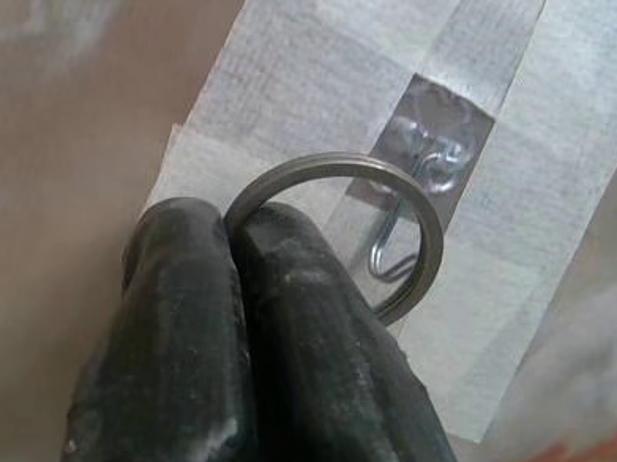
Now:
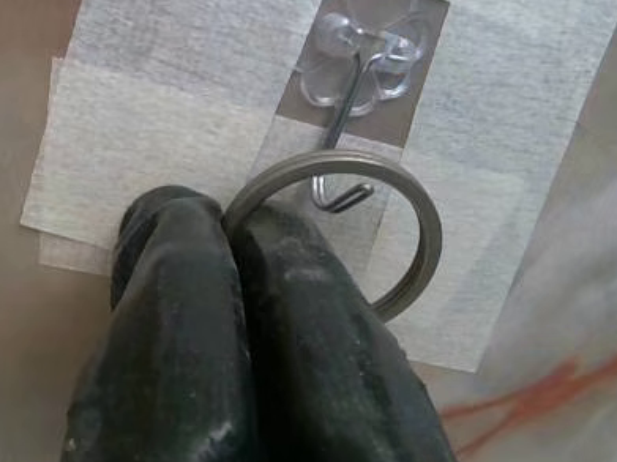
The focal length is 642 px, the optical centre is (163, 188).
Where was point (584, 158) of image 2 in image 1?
[589, 262]
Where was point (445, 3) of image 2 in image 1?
[492, 120]
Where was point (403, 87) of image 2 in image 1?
[450, 184]
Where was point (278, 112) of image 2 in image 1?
[347, 193]
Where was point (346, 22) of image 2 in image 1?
[414, 126]
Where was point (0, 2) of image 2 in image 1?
[140, 74]
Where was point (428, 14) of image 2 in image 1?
[477, 128]
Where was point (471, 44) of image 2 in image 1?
[508, 156]
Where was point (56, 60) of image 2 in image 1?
[175, 127]
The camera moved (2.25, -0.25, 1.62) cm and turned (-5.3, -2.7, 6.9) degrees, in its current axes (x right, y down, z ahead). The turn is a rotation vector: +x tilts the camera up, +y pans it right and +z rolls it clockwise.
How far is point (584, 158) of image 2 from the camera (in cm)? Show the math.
Same point in image 1: (589, 262)
Lens distortion: too large to triangulate
Depth ~ 12.6 cm
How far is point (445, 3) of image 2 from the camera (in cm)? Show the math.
Same point in image 1: (492, 120)
Lens distortion: small
Corrected for the turn = (492, 120) rotated by (5.3, 2.7, -6.9) degrees = (523, 14)
Shift in x = 523 - 445 = 78 px
Pixels from centre = 523 - 163 = 360 px
Depth = (focal length * move right - pixels from centre * move ahead) / shift = (642 * 2.25 - 360 * 1.62) / 78 = (1444.5 - 583.2) / 78 = 861.3 / 78 = 11.0 cm
